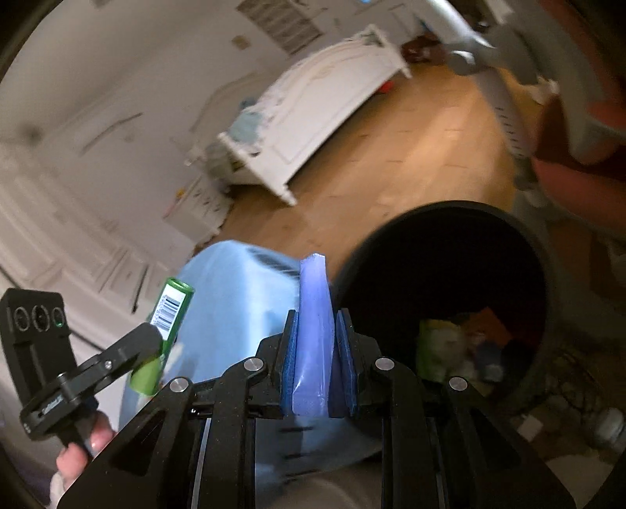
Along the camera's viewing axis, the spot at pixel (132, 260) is one hundred fifty-four centimetres out.
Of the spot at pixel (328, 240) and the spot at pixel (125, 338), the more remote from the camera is the spot at pixel (328, 240).
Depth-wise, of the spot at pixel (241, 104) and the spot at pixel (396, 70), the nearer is the spot at pixel (396, 70).
